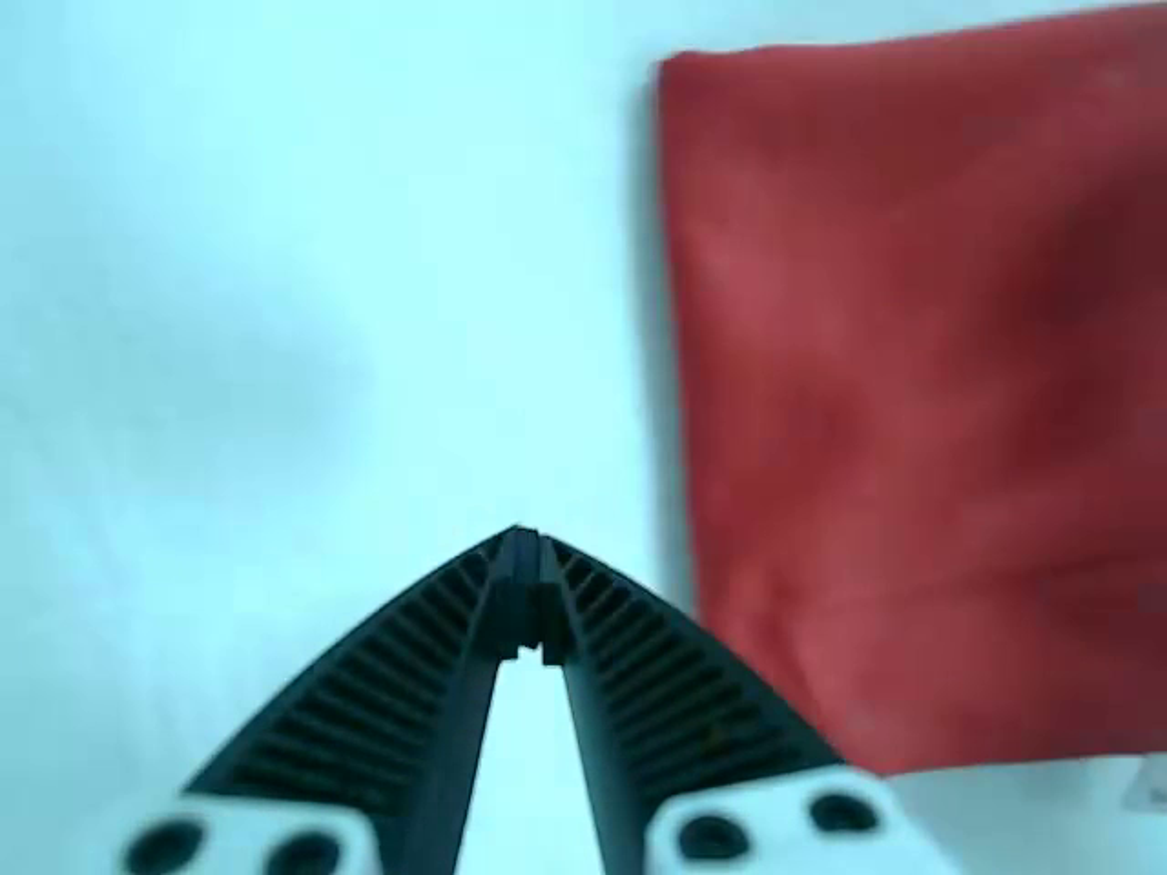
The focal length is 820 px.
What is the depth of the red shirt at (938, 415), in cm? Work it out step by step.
Physical size ≈ 16.3 cm
Endpoints: (909, 41), (965, 765)
Size in pixels = √((965 − 909)² + (765 − 41)²) = 726 px
Depth = focal length × physical size / size in pixels = 820 × 16.3 / 726 = 18.4 cm
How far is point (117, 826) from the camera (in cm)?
7.3
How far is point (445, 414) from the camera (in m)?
0.189
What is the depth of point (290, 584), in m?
0.196
